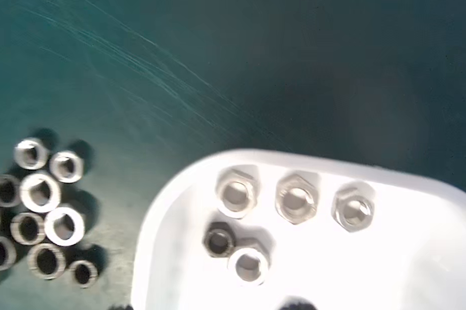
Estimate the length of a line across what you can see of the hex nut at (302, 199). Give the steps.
Actual size ~ 2.3 cm
Edge pixels: (276, 198), (317, 200)
Size in pixels = sqrt((317 - 276)**2 + (200 - 198)**2) = 41 px
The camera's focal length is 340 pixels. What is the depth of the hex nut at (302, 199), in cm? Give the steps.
Depth = focal length * actual size / size in pixels = 340 * 2.3 / 41 = 19.1 cm
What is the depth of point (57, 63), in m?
0.211
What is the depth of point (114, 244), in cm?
21.9
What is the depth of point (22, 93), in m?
0.215
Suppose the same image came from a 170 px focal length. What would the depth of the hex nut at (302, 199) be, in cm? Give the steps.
Depth = focal length * actual size / size in pixels = 170 * 2.3 / 41 = 9.5 cm
